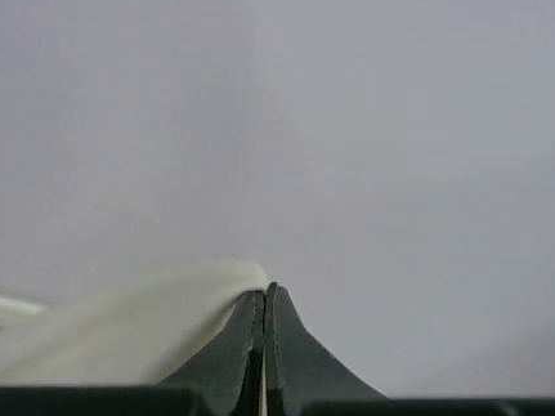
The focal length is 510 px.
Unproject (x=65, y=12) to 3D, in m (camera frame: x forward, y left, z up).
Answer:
(0.307, 0.128, 0.118)

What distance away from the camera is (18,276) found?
1.518 ft

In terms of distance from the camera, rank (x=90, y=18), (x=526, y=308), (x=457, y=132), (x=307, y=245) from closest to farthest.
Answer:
1. (x=90, y=18)
2. (x=457, y=132)
3. (x=307, y=245)
4. (x=526, y=308)

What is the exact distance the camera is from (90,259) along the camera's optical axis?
453mm

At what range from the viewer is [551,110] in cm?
38.3

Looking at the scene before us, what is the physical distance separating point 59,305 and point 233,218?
0.689 ft

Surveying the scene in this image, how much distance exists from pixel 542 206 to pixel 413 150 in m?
0.147

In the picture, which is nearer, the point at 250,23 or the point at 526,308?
the point at 250,23

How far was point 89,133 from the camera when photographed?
0.366 m

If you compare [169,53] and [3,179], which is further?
[3,179]

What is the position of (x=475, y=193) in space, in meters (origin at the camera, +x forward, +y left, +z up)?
(0.435, -0.170, 0.012)

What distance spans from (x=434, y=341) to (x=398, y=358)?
5.0cm

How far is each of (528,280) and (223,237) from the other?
1.057 ft

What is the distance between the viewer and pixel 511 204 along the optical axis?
0.447 metres

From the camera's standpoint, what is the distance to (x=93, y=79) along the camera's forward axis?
33.8 cm

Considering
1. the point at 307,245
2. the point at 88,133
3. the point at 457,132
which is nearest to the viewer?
the point at 88,133

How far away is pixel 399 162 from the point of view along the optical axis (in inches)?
15.96

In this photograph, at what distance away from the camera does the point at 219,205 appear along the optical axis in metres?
0.422

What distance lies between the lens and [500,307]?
0.552 m

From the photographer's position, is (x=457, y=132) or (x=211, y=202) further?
(x=211, y=202)

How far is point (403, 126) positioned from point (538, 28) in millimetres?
106

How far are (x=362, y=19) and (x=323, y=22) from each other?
0.025 m

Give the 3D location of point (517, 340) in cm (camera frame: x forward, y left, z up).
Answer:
(60.2, -28.9, -16.0)
